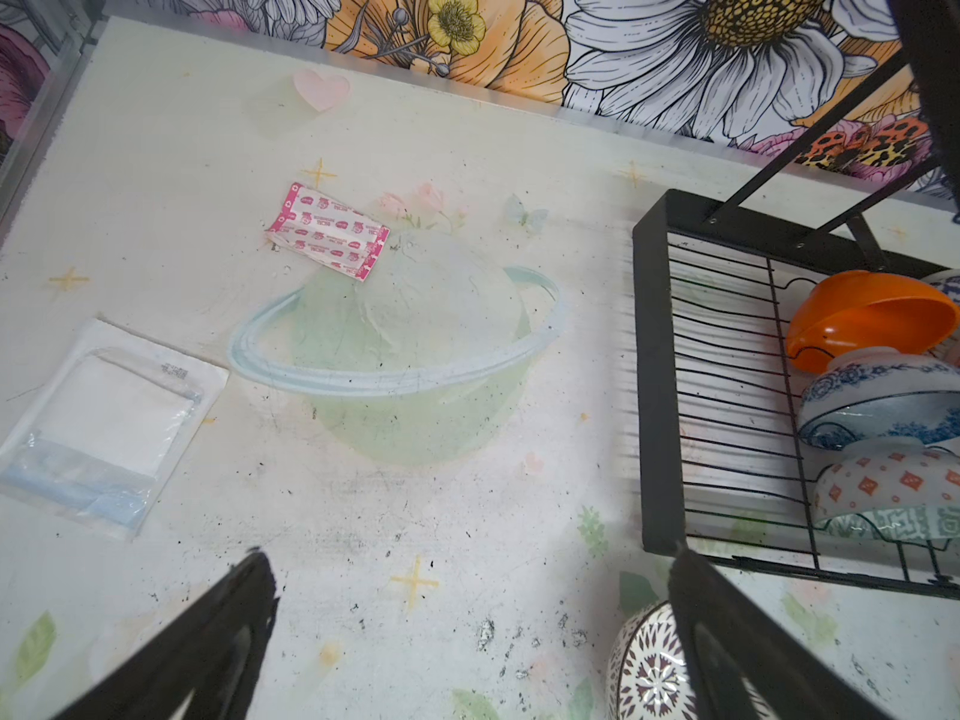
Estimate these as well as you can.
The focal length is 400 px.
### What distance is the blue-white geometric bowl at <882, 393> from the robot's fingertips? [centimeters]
Approximately 36.5 centimeters.

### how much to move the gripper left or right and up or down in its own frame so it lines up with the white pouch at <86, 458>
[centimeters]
Left 24.7 centimeters and down 9.0 centimeters.

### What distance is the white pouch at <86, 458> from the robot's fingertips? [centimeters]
Approximately 30.0 centimeters.

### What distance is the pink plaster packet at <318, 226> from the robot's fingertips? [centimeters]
Approximately 32.0 centimeters.

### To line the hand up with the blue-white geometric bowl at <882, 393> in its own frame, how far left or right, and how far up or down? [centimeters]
Right 30.5 centimeters and down 7.5 centimeters.

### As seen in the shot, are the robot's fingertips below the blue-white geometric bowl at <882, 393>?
Yes.

